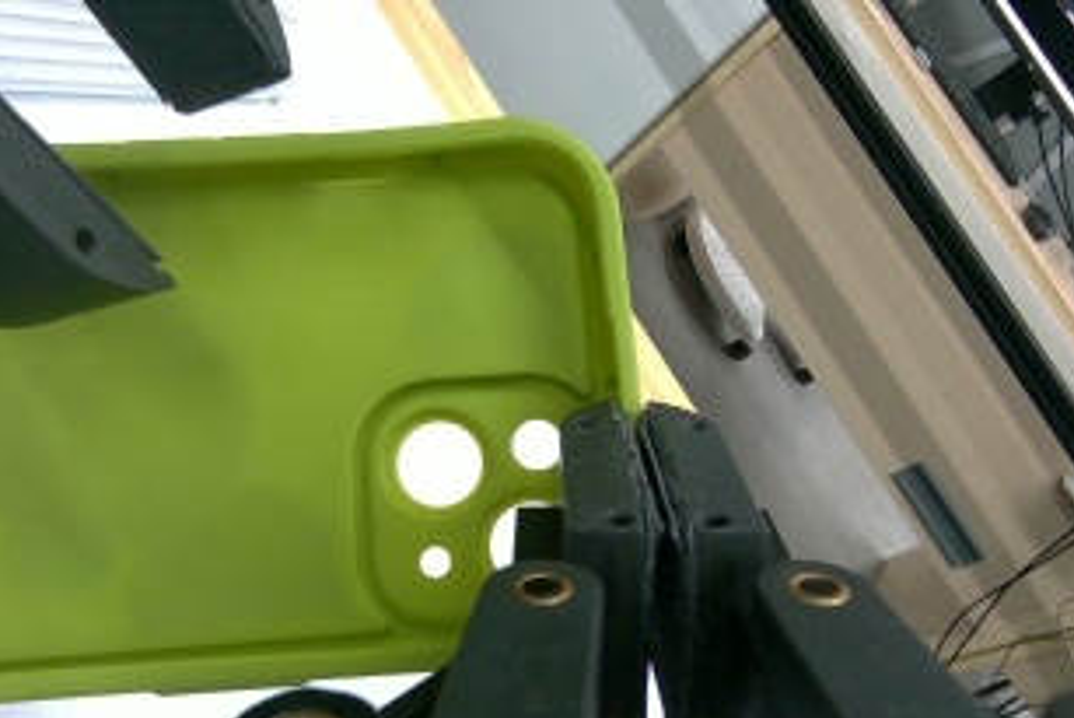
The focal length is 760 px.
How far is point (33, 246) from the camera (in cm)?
7.9
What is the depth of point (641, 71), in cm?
142.5
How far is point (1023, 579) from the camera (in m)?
1.34
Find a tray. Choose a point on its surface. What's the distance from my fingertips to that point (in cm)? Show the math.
Where the fingertips would meet: pixel (625, 464), depth ≈ 11.2 cm
Tray: pixel (127, 516), depth ≈ 9.2 cm
Ahead = object depth - fingertip depth = 9.2 - 11.2 = -2.0 cm
Right of the fingertips ≈ -6.2 cm
Down from the fingertips ≈ 0.5 cm
Straight-line distance = sqrt(ahead^2 + right^2 + down^2) = sqrt((-2.0)^2 + (-6.2)^2 + 0.5^2) = 6.5 cm
